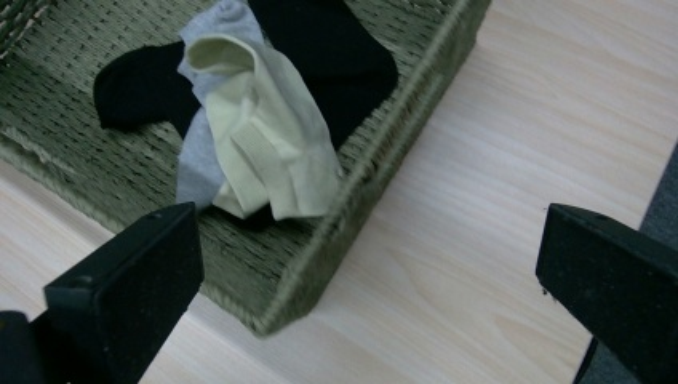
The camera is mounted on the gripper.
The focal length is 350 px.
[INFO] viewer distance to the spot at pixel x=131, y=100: 11 inches.
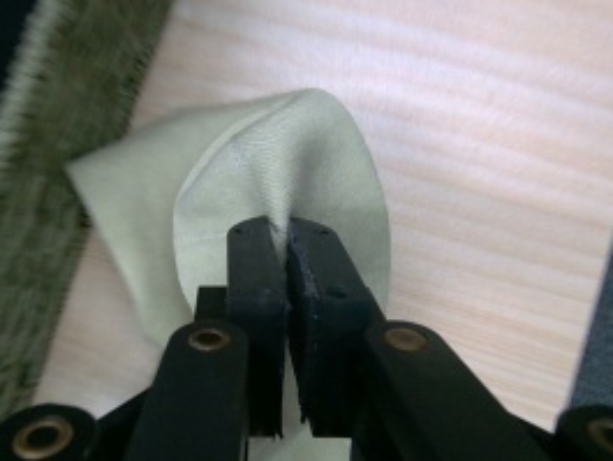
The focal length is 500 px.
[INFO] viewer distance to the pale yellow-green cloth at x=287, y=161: 5 inches.
